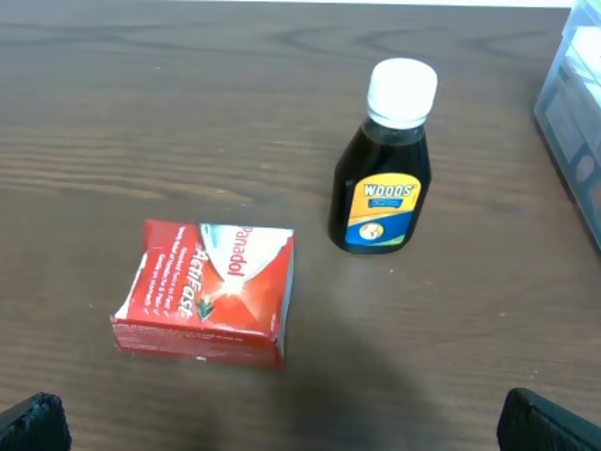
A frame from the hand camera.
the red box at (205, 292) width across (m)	0.08
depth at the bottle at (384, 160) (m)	0.23
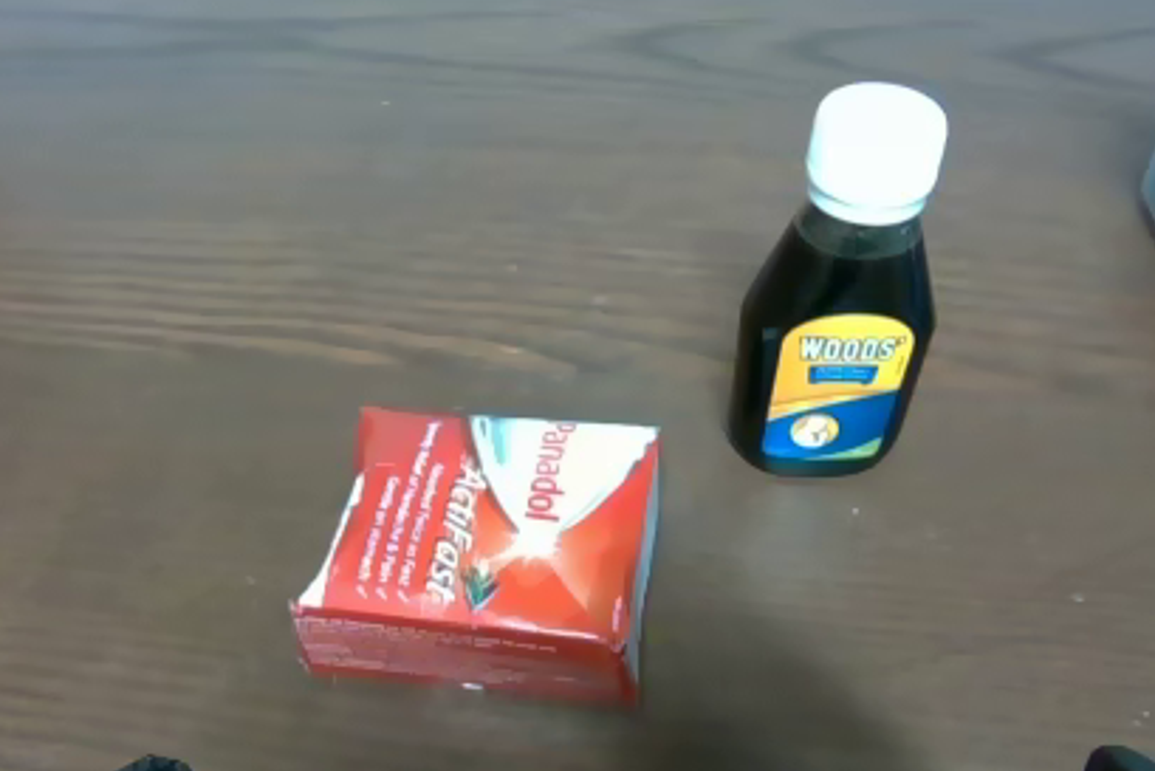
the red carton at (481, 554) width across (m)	0.08
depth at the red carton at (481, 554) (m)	0.22
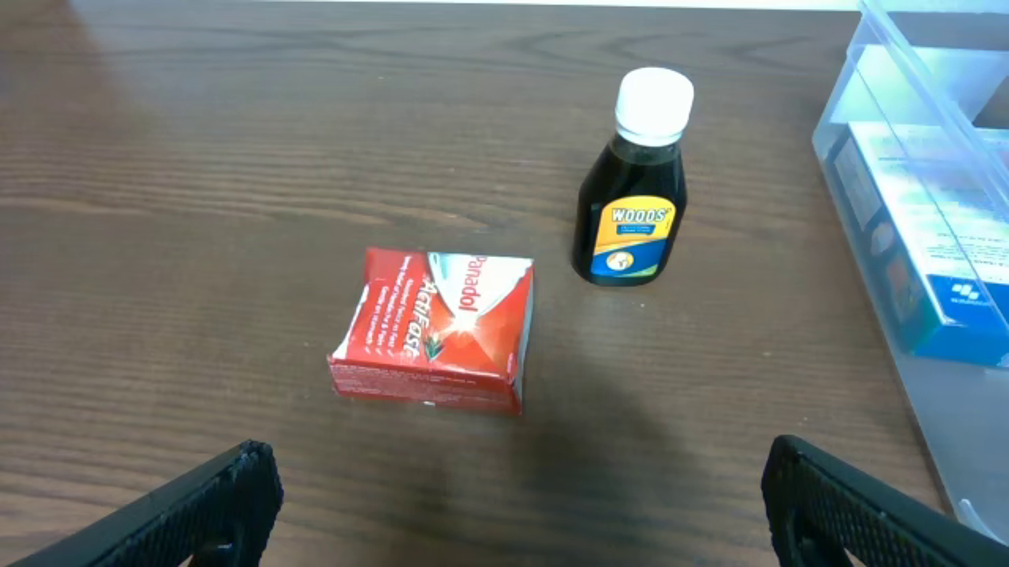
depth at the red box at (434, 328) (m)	0.22
